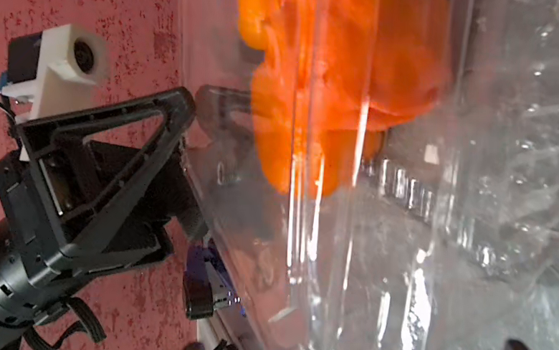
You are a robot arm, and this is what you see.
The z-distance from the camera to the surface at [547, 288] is 16 centimeters.
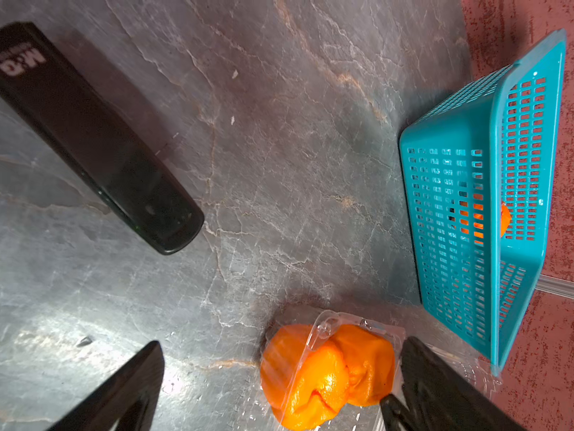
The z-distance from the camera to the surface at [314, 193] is 23 centimeters.
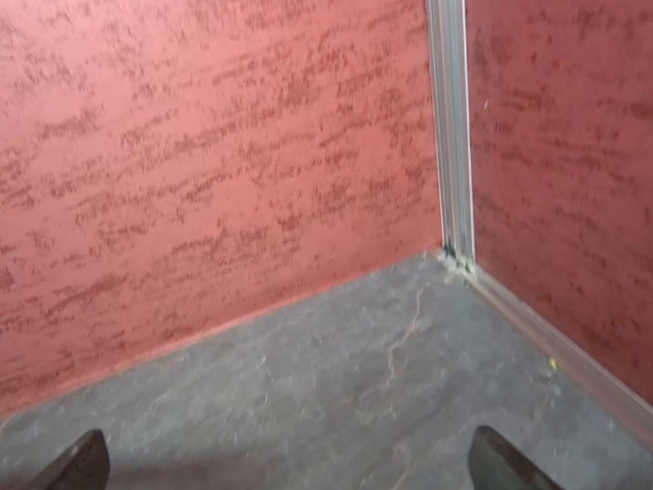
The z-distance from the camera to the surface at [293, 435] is 39 centimeters.
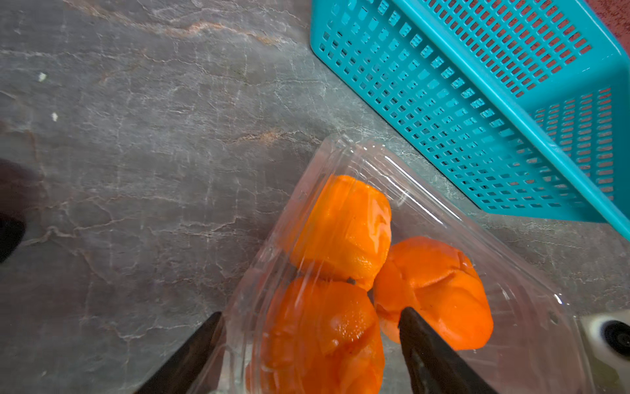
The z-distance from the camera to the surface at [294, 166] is 20 centimeters.
